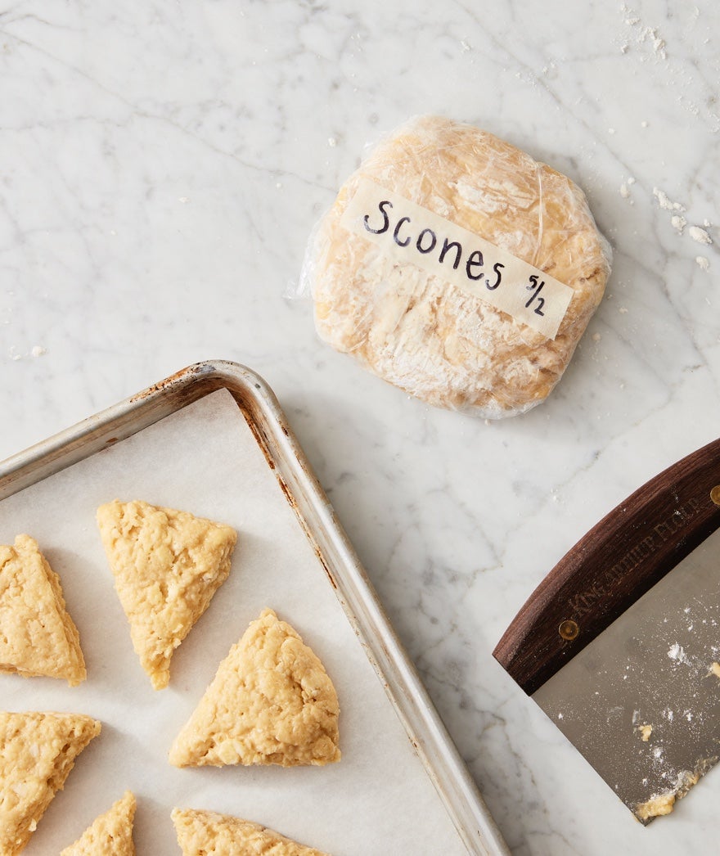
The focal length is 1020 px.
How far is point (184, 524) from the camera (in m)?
0.49
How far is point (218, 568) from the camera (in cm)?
49.5
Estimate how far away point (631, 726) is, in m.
0.50
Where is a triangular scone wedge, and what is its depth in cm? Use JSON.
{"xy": [163, 574], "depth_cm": 49.2}
